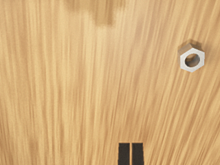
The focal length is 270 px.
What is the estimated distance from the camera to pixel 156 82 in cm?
23.4

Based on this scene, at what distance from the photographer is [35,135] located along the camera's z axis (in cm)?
26.4

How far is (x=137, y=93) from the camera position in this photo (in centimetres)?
24.0

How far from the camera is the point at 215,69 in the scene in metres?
0.23

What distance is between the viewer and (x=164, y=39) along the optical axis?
0.698ft

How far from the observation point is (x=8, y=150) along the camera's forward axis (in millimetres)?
274

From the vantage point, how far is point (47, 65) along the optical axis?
224 millimetres

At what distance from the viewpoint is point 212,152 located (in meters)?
0.28

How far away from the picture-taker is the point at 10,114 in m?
0.25
